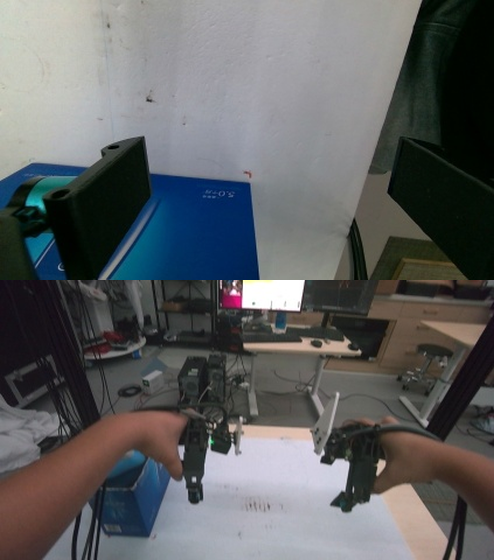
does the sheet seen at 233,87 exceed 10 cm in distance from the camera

yes

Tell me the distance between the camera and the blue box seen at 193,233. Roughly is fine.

Around 21 cm.

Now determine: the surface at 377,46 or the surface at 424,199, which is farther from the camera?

My answer is the surface at 377,46.

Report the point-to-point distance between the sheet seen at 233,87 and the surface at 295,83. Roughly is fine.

Best guess: 6 cm.

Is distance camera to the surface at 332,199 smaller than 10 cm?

no

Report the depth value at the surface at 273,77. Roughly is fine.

26 cm.

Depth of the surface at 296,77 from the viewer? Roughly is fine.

26 cm from the camera.

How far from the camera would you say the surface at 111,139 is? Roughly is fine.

About 27 cm from the camera.

